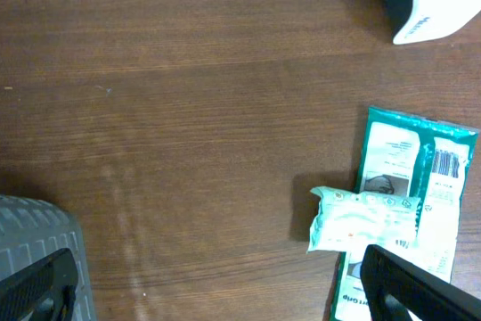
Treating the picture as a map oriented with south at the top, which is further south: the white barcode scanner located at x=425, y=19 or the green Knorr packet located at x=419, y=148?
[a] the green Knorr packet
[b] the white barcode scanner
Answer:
[b]
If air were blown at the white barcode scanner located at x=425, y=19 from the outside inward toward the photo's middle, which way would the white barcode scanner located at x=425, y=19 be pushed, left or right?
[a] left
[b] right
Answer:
[a]
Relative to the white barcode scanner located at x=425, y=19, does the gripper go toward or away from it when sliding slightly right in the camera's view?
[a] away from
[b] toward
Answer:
[b]
